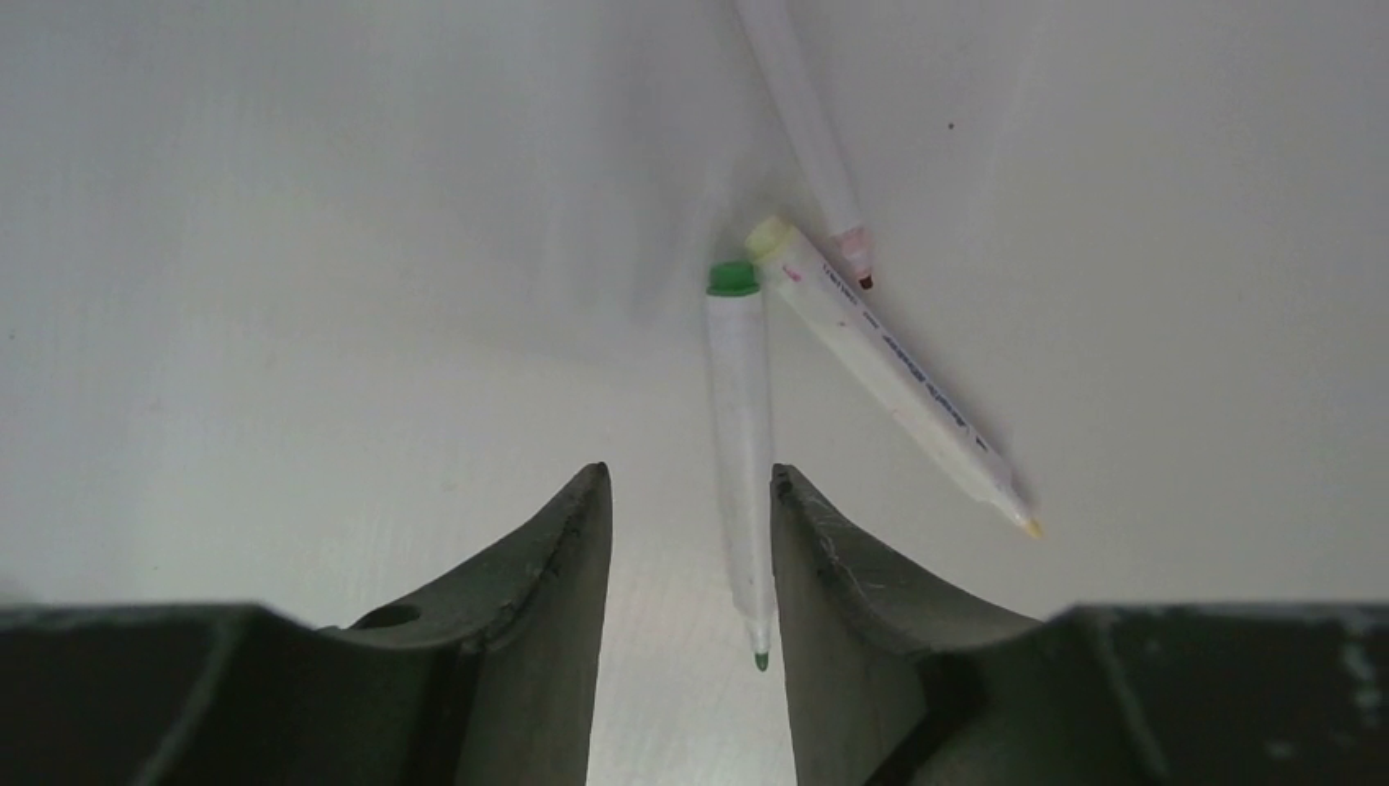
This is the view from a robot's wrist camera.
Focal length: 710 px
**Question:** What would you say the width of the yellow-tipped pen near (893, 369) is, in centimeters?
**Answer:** The yellow-tipped pen near (893, 369): about 1.4 centimeters.

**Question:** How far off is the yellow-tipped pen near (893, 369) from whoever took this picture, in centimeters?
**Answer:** The depth is 16.9 centimeters.

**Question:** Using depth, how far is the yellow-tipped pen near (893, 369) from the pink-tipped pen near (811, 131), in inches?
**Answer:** Around 2.3 inches, point to point.

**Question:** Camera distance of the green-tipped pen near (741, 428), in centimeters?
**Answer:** The depth is 17.7 centimeters.

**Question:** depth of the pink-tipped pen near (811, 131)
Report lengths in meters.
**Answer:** Looks like 0.158 meters.

